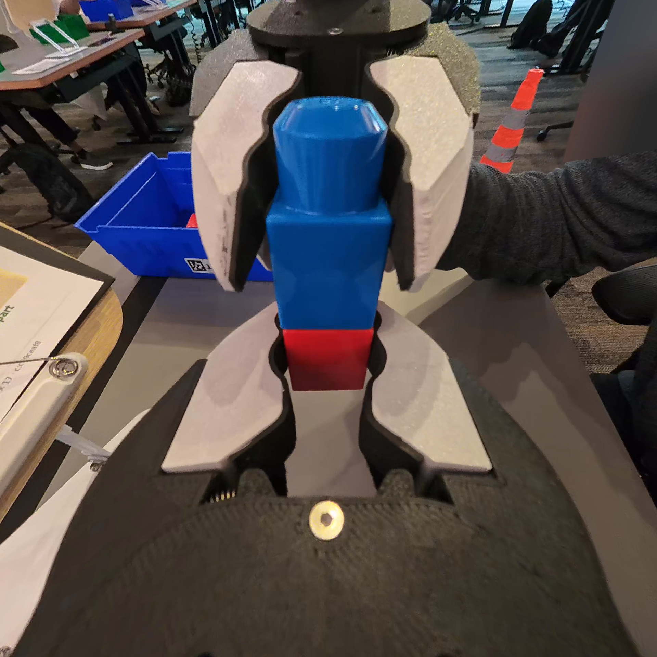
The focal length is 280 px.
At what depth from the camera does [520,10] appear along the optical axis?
4227 millimetres

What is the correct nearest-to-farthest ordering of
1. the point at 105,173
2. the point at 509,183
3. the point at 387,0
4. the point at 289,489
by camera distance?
the point at 387,0
the point at 289,489
the point at 509,183
the point at 105,173

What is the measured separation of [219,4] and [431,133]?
17.387 ft

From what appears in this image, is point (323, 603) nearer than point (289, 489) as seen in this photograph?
Yes

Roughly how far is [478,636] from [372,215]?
76 mm

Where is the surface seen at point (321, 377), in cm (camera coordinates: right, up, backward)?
(-0.3, -2.0, -11.3)

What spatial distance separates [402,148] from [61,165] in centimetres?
252.7

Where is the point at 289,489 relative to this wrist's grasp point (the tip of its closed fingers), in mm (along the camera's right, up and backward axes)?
(-38, -165, -123)

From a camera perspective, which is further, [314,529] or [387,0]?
[387,0]

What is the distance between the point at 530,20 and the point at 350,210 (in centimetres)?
552.2

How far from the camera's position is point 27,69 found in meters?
1.485

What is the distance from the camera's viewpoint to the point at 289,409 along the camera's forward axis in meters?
0.075

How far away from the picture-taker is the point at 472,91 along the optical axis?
0.277ft

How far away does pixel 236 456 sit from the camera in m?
0.063

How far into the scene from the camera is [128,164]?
2.357 m

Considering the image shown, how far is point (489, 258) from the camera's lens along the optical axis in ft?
1.072

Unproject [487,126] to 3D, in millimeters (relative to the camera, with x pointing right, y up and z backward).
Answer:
(1363, 1730, -2364)

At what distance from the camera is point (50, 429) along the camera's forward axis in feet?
0.500

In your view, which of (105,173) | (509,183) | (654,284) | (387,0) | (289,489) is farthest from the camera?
(105,173)

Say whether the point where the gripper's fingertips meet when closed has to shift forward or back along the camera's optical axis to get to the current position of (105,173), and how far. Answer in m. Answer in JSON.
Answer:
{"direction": "forward", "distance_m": 2.147}

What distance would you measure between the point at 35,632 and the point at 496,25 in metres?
6.831

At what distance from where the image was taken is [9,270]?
162 mm

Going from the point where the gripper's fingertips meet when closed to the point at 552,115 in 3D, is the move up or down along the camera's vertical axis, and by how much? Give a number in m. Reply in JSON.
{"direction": "up", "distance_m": 1.860}

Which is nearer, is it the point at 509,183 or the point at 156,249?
the point at 509,183

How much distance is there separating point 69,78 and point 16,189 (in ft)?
4.207

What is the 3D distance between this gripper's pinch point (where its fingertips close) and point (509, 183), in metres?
0.277

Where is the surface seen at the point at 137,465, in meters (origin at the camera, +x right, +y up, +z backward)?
(-0.042, -0.030, -0.061)
